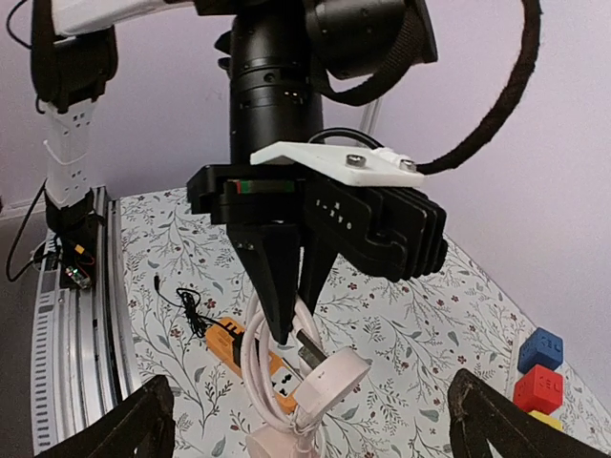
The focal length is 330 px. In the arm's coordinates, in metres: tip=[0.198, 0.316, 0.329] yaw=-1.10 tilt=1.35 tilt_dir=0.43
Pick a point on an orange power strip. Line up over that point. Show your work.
Orange power strip: pixel (221, 343)
Spot straight below the gripper: below the picture
Offset right in the picture ≈ -0.075 m
Offset up in the picture ≈ 0.188 m
Picture right, in the arm's axes = (cos(yaw), sin(yaw)) = (cos(-1.10), sin(-1.10)) = (0.454, -0.891)
Picture up, in the arm's axes = (-sin(yaw), cos(yaw)) = (0.891, 0.454)
Move = offset right · picture right + offset up · picture up = -0.075 · (0.454, -0.891) + 0.188 · (0.891, 0.454) = (0.133, 0.152) m
New position = tip + move = (0.198, 0.316) + (0.133, 0.152) = (0.331, 0.468) m
Length of the move = √(0.133² + 0.152²) = 0.202 m
Lined up already (within 0.02 m)? 0.202 ≥ 0.02, so no
